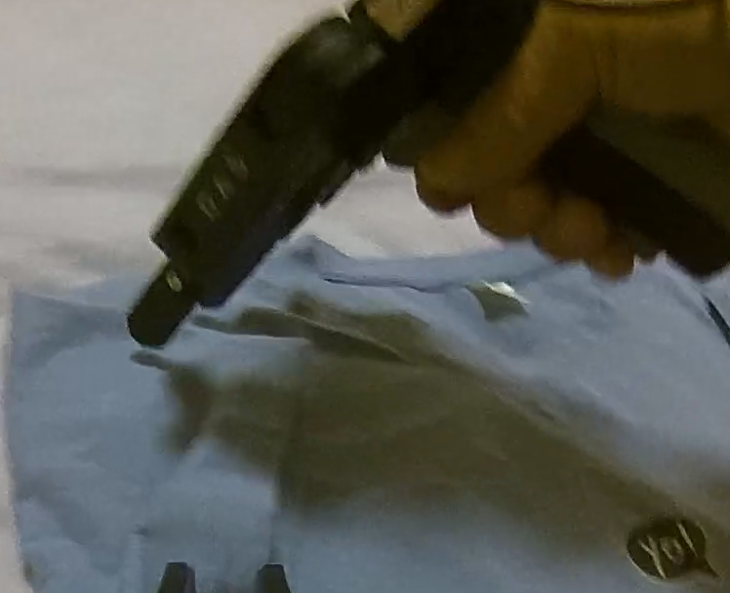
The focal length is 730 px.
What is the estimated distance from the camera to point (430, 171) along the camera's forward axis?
197 mm

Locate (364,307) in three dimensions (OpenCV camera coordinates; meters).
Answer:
(0.000, 0.005, 0.299)

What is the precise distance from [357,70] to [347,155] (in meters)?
0.024

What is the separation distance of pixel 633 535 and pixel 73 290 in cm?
23.1

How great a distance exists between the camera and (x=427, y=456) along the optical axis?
9.43 inches

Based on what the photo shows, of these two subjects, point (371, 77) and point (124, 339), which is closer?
point (371, 77)

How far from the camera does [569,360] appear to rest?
30.1 cm

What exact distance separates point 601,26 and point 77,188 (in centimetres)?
25.5

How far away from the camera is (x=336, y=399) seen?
0.824 feet

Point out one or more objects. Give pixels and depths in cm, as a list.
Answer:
- soft blue T-shirt (438, 486): 23.0 cm

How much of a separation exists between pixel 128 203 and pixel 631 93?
0.235 metres

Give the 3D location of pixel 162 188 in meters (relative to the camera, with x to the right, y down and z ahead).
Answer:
(-0.097, -0.055, 0.341)

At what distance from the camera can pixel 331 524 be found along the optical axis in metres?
0.207

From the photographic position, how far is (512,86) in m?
0.175

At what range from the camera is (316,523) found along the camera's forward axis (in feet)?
0.675

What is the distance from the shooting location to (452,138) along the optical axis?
0.621 feet
